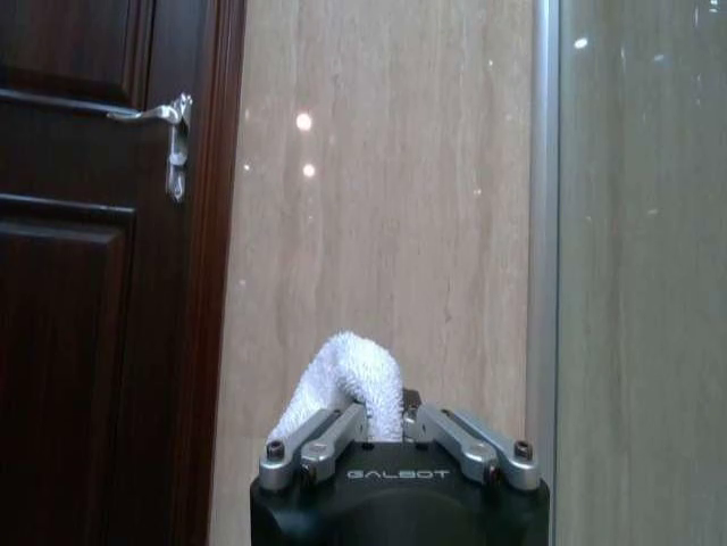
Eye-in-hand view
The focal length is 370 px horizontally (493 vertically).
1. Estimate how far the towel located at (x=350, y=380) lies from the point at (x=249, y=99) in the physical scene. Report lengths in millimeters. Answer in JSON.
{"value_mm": 503}
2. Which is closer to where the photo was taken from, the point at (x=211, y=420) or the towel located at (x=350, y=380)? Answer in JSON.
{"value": "towel located at (x=350, y=380)"}
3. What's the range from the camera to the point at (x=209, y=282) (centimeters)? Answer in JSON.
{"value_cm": 53.7}
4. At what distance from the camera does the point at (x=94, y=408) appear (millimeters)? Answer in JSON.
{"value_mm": 612}
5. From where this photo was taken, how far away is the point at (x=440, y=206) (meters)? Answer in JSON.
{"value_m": 0.628}
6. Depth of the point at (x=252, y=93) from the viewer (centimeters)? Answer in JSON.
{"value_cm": 58.4}
